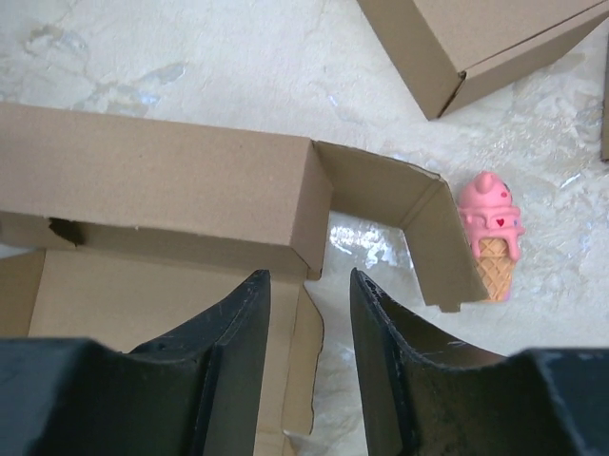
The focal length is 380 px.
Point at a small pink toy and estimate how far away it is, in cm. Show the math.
Pixel: (489, 214)
Endpoints: (478, 175), (511, 280)
Size in pixels = sqrt((511 - 478)^2 + (280 - 175)^2) = 110 px
Physical size ≈ 6.2 cm
Distance from the camera = focal length * physical size / size in pixels = 380 * 6.2 / 110 = 21.4 cm
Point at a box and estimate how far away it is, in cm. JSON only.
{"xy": [455, 51], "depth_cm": 19.5}
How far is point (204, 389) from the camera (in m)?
0.06
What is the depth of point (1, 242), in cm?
23.6
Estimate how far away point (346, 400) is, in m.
0.22
